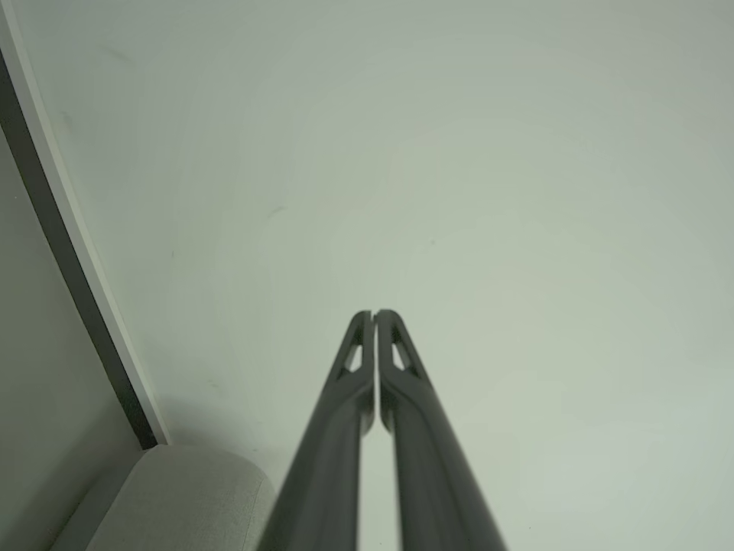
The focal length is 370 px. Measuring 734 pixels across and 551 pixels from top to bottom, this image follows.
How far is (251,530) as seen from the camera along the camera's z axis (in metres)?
0.56

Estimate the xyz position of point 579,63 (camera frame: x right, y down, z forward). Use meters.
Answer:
(0.268, -0.269, 0.473)

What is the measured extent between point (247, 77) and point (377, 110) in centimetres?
17.2

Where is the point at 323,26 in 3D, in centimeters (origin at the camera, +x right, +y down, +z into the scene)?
(-5.2, -30.2, 45.9)

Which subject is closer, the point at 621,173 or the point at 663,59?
the point at 663,59

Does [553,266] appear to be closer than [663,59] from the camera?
No

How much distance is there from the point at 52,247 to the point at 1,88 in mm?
236

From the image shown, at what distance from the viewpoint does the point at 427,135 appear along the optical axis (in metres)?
0.52

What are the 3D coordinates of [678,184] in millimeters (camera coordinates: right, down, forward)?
(455, -133, 537)

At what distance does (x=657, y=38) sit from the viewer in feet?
1.50

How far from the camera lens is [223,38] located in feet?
1.52

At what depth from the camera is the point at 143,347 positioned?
2.279ft

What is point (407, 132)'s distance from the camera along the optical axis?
0.51 metres

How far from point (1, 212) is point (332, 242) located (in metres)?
0.47

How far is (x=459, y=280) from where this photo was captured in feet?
2.03

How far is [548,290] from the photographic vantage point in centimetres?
62.5

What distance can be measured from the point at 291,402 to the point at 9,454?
1.455 feet

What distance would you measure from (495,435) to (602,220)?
492 mm

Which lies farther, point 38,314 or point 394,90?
point 38,314

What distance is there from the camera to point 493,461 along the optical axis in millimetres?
828

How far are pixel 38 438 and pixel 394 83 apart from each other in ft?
2.47
